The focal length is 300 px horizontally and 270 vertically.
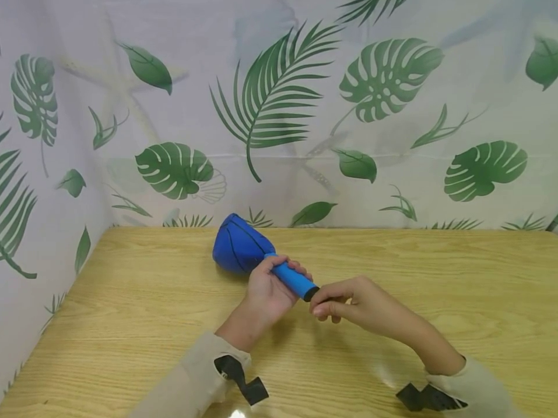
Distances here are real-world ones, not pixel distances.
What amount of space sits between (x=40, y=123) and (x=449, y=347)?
61.9 cm

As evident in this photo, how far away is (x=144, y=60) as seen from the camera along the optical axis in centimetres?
43.0

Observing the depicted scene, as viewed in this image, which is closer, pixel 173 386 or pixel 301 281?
pixel 173 386

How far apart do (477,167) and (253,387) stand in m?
0.560

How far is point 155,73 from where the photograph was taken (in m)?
0.446

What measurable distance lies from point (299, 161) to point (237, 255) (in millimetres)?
224

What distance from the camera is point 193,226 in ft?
2.258

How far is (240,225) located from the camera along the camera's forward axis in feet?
1.764

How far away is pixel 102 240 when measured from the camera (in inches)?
25.44

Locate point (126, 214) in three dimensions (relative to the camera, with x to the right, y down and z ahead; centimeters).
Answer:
(-34.9, 1.5, 66.2)

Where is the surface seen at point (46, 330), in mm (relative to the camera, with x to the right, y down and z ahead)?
(-397, 231, 481)

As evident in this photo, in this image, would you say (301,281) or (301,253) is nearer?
(301,281)

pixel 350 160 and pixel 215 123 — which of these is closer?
pixel 215 123

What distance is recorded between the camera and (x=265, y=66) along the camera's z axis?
45.2 cm

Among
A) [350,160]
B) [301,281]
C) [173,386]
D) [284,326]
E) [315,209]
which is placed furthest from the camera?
[315,209]

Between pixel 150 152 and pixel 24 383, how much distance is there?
44.6 cm

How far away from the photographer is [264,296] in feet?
1.382

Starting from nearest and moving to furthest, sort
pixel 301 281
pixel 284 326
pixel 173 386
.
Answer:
pixel 173 386
pixel 301 281
pixel 284 326

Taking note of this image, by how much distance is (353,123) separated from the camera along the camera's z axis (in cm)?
52.0

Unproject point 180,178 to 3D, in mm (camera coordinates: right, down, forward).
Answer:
(-197, -68, 587)

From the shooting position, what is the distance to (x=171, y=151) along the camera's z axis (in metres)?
0.546

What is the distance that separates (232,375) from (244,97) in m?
0.443

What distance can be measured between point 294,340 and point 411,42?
1.717 ft
